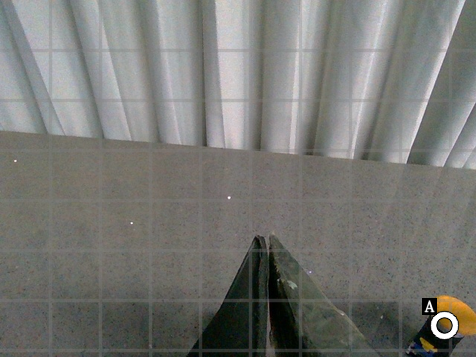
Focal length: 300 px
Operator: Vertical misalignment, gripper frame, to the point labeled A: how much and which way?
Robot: 15.9 cm down
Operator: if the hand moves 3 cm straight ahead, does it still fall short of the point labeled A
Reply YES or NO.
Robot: YES
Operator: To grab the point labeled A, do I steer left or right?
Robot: Right
